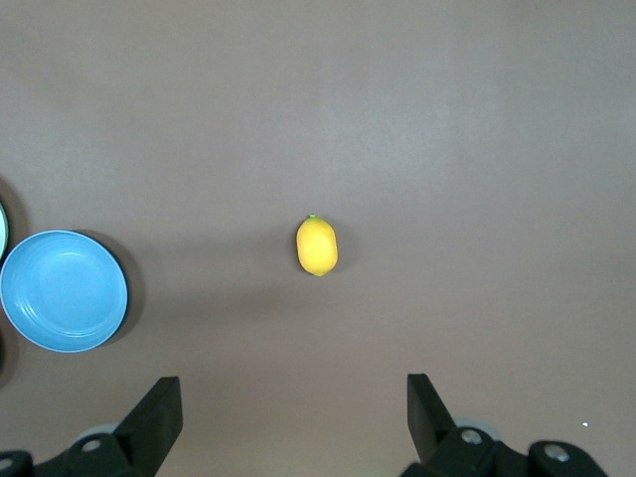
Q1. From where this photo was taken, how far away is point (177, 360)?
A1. Around 25.1 inches.

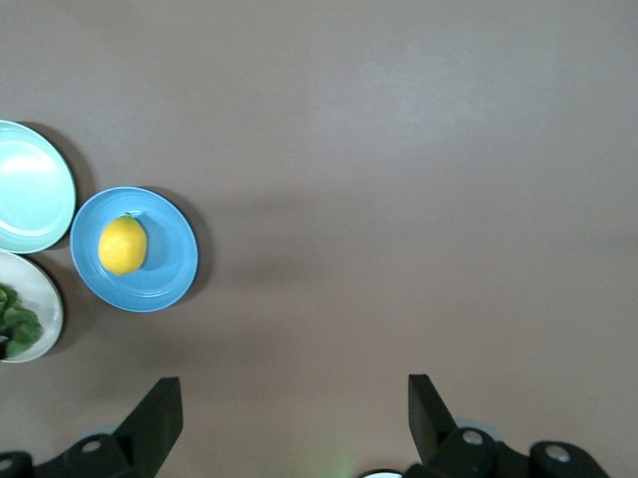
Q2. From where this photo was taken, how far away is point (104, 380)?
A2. Around 26.2 inches.

